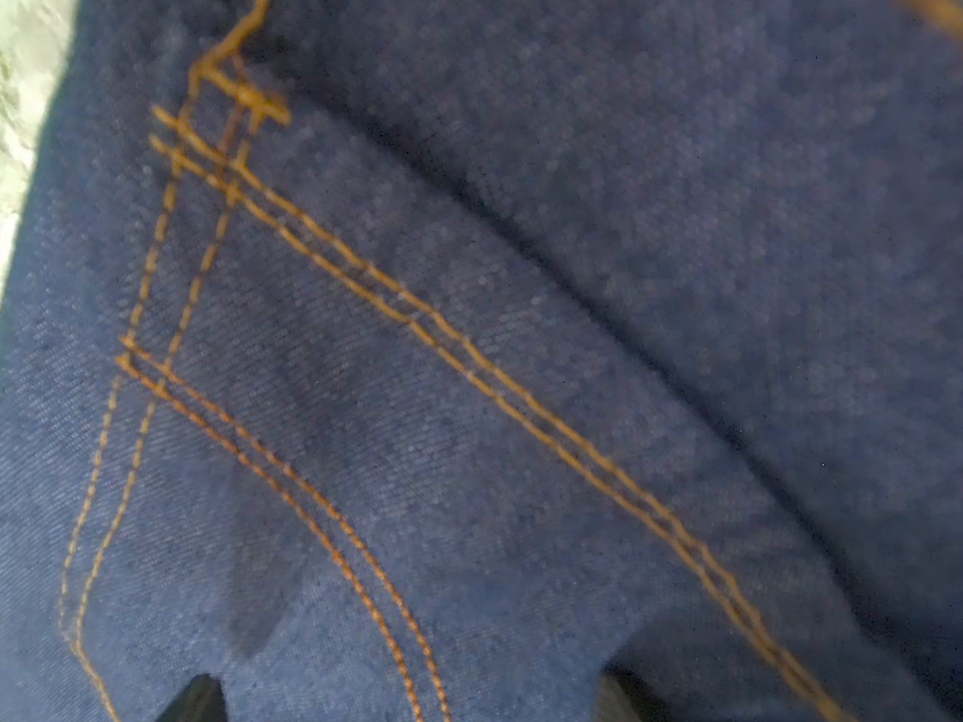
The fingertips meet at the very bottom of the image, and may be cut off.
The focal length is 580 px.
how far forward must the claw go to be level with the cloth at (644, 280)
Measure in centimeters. Approx. 0.7 cm
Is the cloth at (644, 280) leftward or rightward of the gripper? Right
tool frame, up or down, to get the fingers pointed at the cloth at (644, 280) Up
